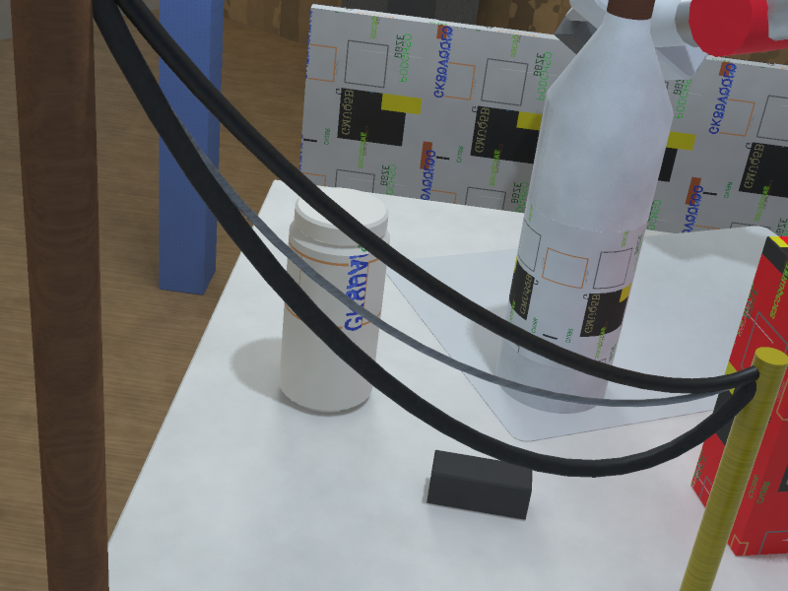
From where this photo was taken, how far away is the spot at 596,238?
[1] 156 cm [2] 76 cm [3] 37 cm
2
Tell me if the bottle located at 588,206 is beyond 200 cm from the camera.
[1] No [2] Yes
1
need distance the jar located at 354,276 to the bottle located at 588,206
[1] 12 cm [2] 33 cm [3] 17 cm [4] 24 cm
3
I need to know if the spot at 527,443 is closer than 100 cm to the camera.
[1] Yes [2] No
1
